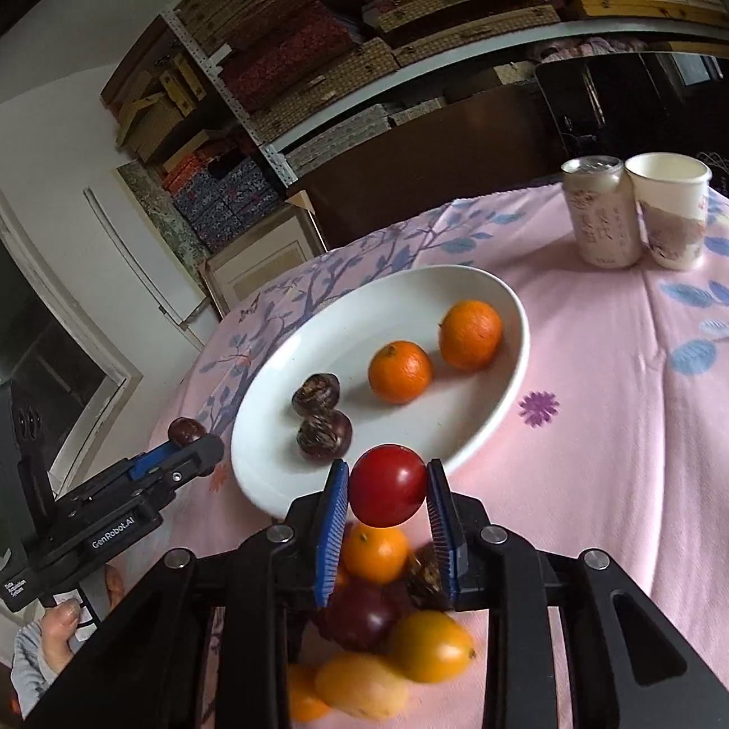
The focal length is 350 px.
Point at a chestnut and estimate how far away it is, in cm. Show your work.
Location: (324, 434)
Endpoints: (297, 443), (352, 429)
Size in the image = sqrt((352 - 297)^2 + (443 - 429)^2) = 57 px
Physical size: about 4.1 cm
Distance from the camera = focal length * physical size / size in the image = 350 * 4.1 / 57 = 25.2 cm
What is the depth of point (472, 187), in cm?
94.0
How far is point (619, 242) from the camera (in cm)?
22.1
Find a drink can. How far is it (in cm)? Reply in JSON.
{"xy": [599, 195], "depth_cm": 20.1}
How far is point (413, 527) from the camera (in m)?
0.189
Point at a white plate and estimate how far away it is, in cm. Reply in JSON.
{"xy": [458, 411], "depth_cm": 22.2}
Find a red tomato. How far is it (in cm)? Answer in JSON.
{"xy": [387, 481], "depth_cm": 11.1}
